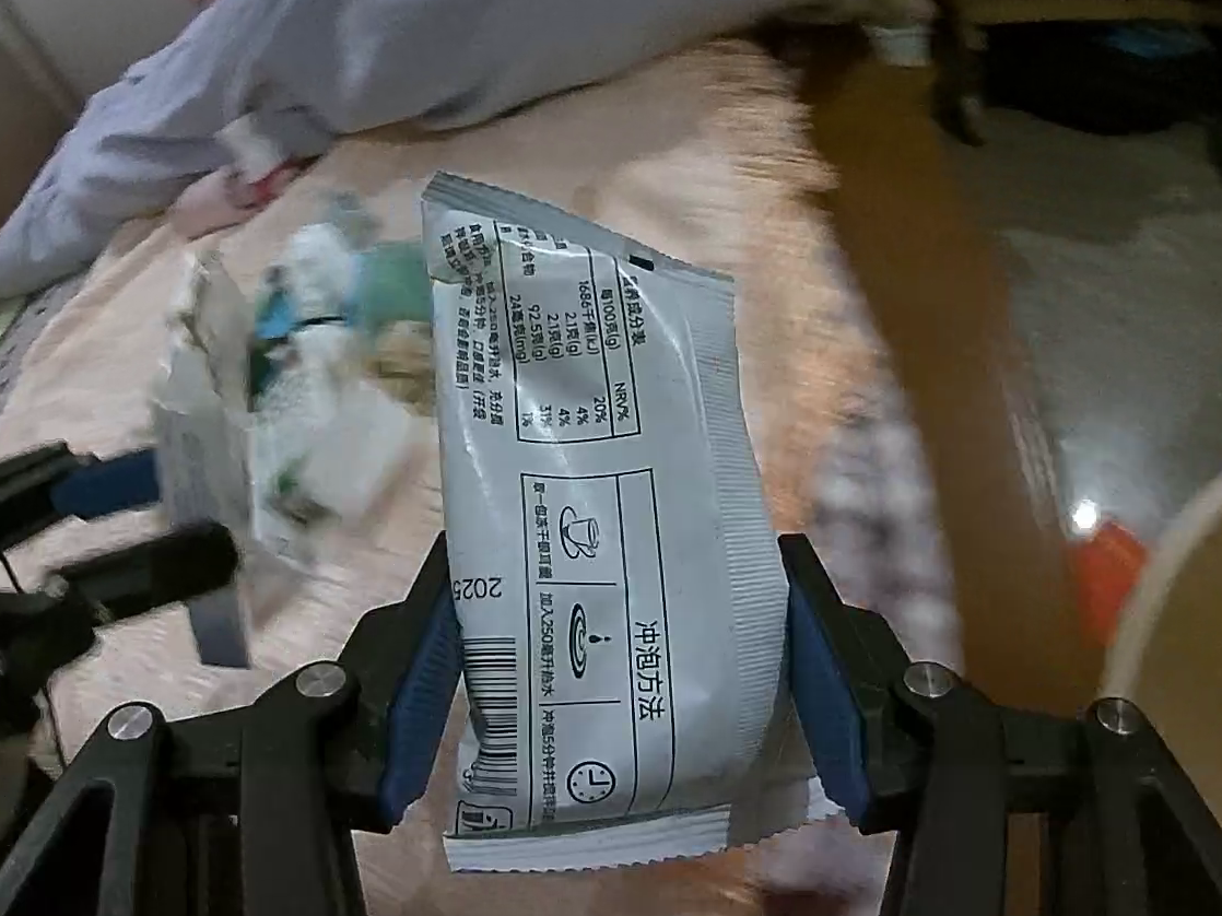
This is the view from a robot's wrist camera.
> Not the length, the width: how wide is the silver drink-mix packet at (606, 512)?
about 2 in
> Quick one: depth of the silver drink-mix packet at (606, 512)?
about 4 in
